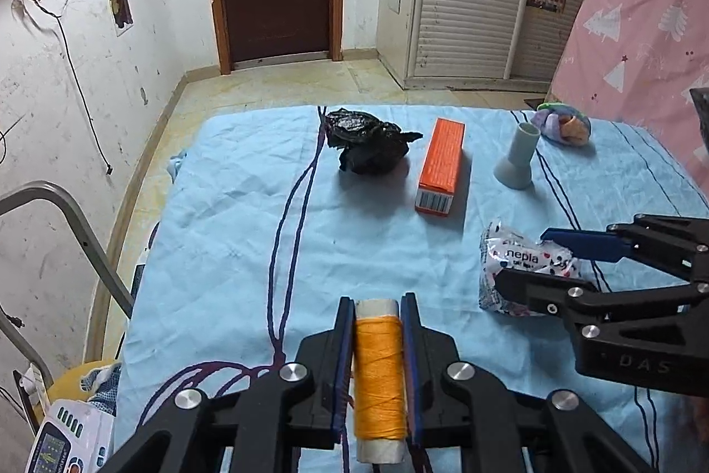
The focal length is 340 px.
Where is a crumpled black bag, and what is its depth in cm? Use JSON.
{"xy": [369, 142], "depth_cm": 22.3}
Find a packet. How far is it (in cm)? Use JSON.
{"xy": [519, 259], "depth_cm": 16.5}
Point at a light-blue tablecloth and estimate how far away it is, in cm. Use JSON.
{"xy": [241, 234], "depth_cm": 20.4}
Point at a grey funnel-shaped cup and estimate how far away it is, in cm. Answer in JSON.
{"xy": [516, 162], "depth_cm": 24.6}
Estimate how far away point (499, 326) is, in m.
0.170
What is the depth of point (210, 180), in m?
0.235
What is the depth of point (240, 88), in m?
1.970
